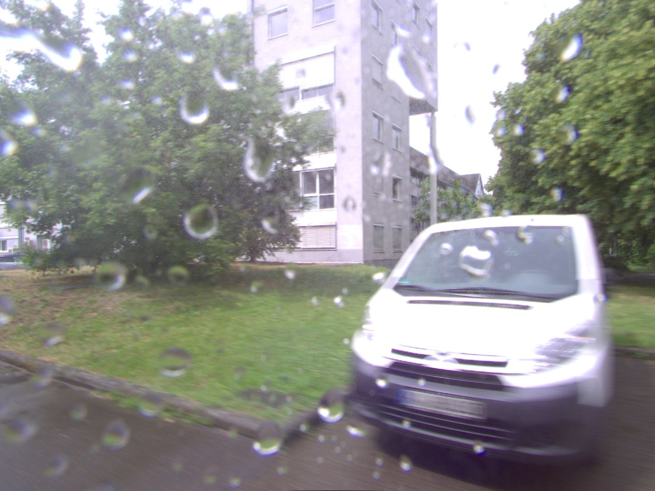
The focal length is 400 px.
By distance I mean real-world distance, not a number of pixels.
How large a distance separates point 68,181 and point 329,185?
60.8 feet

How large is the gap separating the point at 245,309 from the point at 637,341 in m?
6.62

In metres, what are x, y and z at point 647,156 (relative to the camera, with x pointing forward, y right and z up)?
(9.56, 7.66, 2.05)

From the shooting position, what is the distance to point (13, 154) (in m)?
9.51

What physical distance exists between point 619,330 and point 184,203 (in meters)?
9.34

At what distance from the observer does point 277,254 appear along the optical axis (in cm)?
2392

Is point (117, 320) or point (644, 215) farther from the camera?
point (644, 215)

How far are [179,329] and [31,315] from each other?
3.05 metres

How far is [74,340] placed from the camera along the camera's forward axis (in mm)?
6513

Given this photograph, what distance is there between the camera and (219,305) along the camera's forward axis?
8.14 m

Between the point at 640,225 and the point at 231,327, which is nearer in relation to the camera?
the point at 231,327

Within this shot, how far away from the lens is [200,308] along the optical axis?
8.05 m

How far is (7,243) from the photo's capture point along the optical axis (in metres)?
39.6

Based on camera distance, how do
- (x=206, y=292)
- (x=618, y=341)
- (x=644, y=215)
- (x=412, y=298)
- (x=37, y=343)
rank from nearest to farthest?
(x=412, y=298) → (x=618, y=341) → (x=37, y=343) → (x=206, y=292) → (x=644, y=215)

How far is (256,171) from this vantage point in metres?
10.2

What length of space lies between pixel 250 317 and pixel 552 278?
512 centimetres

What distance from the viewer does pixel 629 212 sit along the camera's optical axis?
11.8 meters

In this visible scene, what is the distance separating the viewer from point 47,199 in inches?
373

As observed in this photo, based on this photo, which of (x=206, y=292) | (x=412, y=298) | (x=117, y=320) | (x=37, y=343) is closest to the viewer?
(x=412, y=298)

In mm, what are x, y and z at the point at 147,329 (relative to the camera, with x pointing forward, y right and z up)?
(6826, -3044, -1367)

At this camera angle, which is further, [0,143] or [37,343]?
[0,143]

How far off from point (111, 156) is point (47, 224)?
3.08 meters

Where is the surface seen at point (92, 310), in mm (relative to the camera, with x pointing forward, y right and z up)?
(7779, -4526, -1208)
